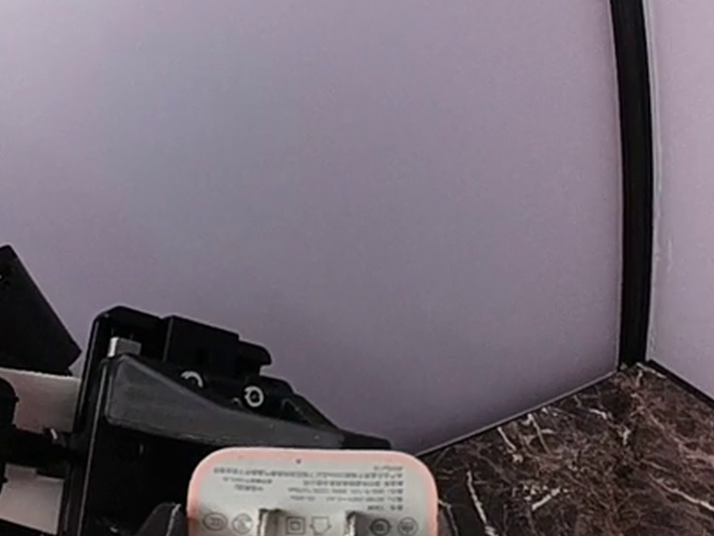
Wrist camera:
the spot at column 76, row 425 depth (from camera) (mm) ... 165
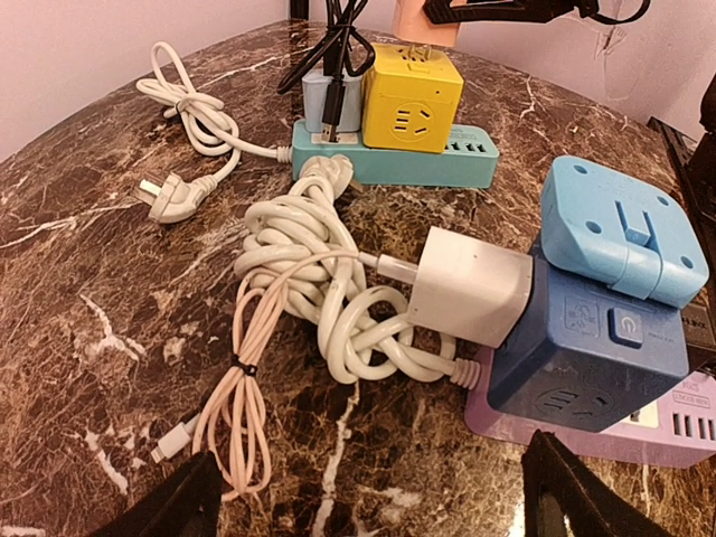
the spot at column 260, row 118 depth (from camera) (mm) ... 349
